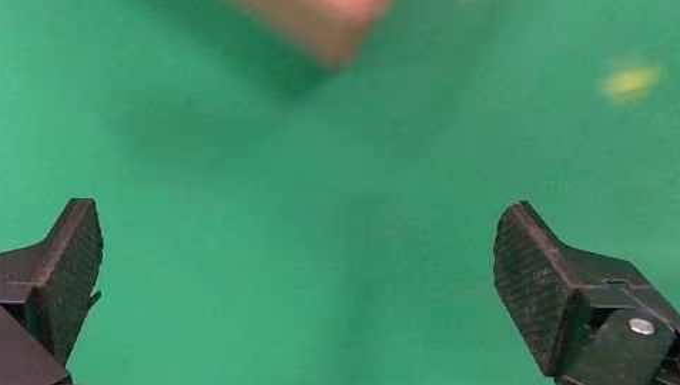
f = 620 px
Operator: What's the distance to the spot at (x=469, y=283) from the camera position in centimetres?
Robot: 23.0
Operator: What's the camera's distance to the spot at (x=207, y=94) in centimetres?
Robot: 22.8
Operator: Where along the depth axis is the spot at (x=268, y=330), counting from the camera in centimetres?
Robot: 22.5
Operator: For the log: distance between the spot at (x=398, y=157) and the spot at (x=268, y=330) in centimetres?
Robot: 7.9
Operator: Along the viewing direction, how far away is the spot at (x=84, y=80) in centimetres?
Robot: 22.4
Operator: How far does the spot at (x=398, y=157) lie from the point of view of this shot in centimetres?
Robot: 23.2
